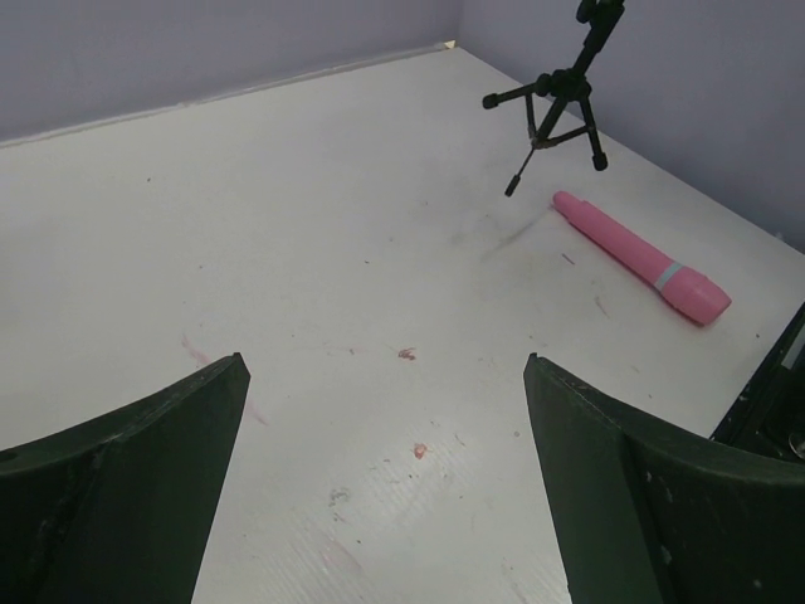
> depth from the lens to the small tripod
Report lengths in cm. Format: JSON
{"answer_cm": 48.6}
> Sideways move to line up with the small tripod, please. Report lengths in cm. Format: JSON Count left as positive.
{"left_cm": -16.6}
